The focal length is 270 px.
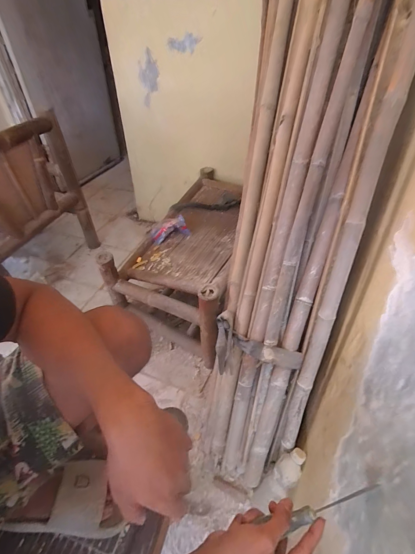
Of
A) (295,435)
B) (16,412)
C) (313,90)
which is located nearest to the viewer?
(16,412)

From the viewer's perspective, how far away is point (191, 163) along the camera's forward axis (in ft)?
5.261

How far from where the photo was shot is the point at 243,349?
738 millimetres

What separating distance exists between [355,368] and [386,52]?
25.19 inches

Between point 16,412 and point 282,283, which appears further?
point 282,283

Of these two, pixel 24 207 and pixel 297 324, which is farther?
pixel 24 207

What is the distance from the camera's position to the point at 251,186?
0.753 metres

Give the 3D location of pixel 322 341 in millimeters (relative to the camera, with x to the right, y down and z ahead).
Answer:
(266, 149, 637)

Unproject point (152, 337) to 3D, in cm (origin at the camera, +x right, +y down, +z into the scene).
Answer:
(-23.4, 25.6, 115.4)

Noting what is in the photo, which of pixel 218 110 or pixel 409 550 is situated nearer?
pixel 409 550

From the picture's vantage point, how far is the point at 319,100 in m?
0.604

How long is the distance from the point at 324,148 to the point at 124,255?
1.238 meters

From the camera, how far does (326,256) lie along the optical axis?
0.646 meters

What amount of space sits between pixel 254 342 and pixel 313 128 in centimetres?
51.7

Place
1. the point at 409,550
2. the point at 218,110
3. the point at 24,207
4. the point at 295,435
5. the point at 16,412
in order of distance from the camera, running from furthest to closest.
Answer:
the point at 218,110 → the point at 24,207 → the point at 295,435 → the point at 16,412 → the point at 409,550

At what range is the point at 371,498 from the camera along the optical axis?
357 millimetres

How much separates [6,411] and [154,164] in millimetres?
1473

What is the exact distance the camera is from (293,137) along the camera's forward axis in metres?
0.647

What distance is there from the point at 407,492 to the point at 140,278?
0.902 meters

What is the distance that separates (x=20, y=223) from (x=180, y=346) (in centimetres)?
84.1

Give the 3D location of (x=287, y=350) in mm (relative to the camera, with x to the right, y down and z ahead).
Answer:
(202, 188, 698)

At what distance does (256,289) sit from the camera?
0.722 meters

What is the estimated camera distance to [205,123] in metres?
1.455
